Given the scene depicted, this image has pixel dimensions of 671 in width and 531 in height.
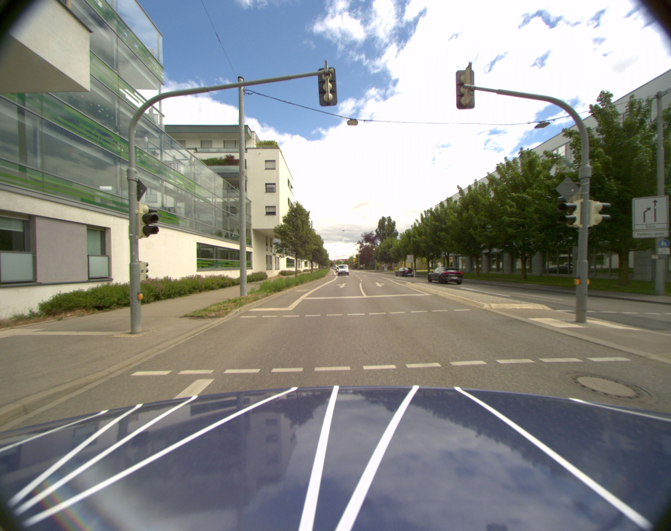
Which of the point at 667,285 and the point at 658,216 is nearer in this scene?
the point at 658,216

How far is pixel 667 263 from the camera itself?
18.9m

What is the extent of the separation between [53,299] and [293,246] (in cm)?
1495

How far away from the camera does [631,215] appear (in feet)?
43.9

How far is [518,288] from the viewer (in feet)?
57.7

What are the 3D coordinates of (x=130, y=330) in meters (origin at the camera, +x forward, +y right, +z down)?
(6.48, -5.69, 1.71)

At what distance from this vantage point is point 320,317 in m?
8.05

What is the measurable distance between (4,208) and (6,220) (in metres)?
0.47

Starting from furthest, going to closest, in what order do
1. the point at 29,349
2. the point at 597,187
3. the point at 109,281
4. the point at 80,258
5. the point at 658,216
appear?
the point at 597,187 > the point at 658,216 > the point at 109,281 > the point at 80,258 > the point at 29,349

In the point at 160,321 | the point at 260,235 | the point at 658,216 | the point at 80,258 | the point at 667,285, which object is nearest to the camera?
the point at 160,321

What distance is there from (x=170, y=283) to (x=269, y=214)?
23.0m

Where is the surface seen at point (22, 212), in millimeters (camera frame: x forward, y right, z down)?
(7490, -10001, -1770)

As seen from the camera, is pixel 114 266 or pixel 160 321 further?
pixel 114 266

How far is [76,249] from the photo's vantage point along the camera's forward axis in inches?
360

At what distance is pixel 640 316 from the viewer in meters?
7.45

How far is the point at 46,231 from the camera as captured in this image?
8203 millimetres

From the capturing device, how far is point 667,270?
17658 mm

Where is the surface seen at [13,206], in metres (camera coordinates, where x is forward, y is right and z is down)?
(7.28, -9.99, -1.90)

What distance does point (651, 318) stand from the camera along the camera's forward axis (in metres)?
7.27

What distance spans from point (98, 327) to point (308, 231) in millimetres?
17033

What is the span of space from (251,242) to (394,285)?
18601 millimetres

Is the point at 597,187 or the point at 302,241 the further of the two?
the point at 302,241

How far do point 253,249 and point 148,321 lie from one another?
22490mm
